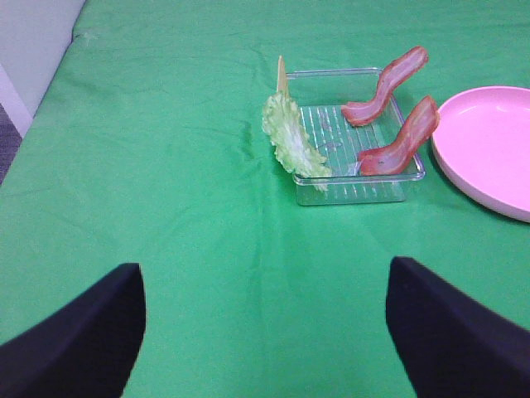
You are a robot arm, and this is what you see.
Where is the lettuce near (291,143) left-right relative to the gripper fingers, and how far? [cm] 3.5 centimeters right
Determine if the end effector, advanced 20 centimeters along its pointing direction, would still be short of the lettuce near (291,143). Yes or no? Yes
